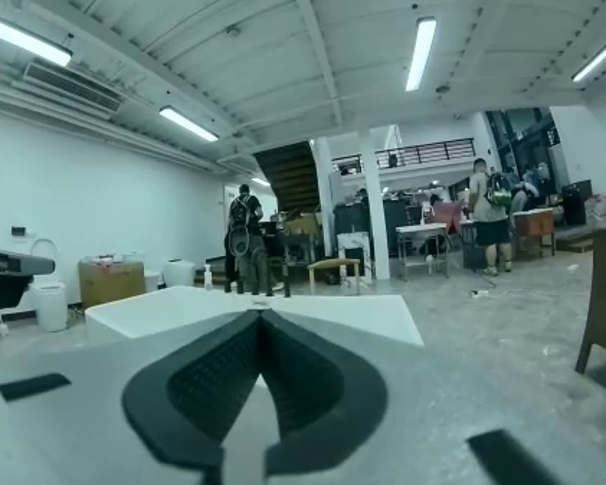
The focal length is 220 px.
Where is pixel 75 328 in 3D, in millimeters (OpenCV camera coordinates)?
(-2368, 1090, 1548)

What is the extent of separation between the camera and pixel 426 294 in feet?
8.792

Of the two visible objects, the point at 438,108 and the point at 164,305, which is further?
the point at 438,108

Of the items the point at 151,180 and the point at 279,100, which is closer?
the point at 279,100

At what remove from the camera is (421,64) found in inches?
72.31

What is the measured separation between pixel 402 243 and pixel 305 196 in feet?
8.651

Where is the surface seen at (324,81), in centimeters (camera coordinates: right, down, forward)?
(38.7, -219.3, 252.6)

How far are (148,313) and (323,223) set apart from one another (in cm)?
338.3

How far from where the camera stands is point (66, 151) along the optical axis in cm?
173.5

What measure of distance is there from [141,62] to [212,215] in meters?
3.912

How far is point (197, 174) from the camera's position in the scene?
4.499 meters

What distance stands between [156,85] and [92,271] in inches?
99.31

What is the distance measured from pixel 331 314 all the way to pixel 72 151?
12.372 ft

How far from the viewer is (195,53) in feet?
5.266

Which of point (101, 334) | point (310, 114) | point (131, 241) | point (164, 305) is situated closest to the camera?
point (101, 334)

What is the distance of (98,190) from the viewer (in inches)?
91.11

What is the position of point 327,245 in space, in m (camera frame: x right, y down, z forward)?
(0.450, 0.056, 4.057)

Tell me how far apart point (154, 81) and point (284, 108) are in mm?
2044

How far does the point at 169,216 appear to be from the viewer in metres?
3.731

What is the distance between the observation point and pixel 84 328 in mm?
1611

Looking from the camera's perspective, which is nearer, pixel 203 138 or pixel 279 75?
pixel 279 75

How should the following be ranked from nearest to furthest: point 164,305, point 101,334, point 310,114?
point 101,334 < point 164,305 < point 310,114

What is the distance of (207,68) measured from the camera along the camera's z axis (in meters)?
1.878
